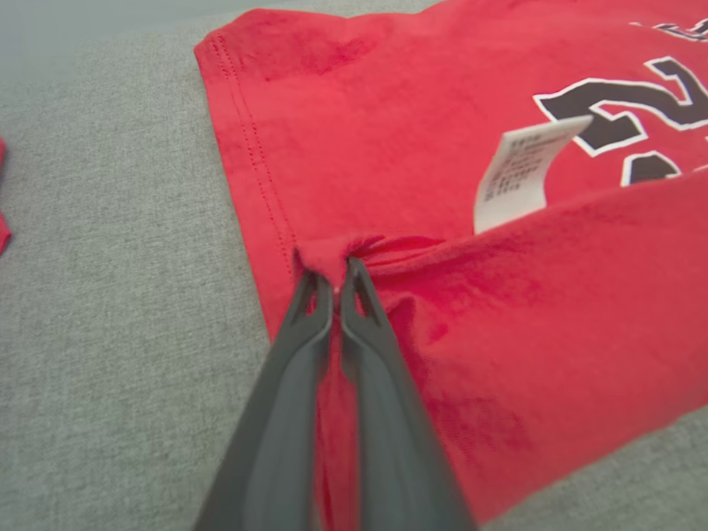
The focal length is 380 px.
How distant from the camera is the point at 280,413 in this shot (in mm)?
63

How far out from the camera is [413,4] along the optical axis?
0.251 metres

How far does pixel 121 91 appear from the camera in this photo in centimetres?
19.8

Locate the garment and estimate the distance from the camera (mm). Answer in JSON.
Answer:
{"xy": [604, 308], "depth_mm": 122}

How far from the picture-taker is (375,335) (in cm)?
7.8

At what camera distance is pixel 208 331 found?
122 mm

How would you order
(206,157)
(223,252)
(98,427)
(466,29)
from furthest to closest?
(466,29) > (206,157) > (223,252) > (98,427)

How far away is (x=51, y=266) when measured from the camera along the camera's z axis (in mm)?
135

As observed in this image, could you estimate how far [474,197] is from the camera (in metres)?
0.148

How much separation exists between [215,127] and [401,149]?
83 millimetres

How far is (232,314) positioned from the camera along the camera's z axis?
0.125 meters

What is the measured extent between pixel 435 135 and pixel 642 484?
137mm

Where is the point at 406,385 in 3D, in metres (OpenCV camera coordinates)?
(0.009, 0.021, 0.069)

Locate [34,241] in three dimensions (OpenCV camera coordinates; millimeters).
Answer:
(-130, -9, 141)

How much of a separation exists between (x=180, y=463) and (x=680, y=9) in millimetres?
343

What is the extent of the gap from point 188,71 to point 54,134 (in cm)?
7.9

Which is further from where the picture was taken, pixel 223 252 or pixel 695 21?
pixel 695 21

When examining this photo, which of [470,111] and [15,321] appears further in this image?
[470,111]
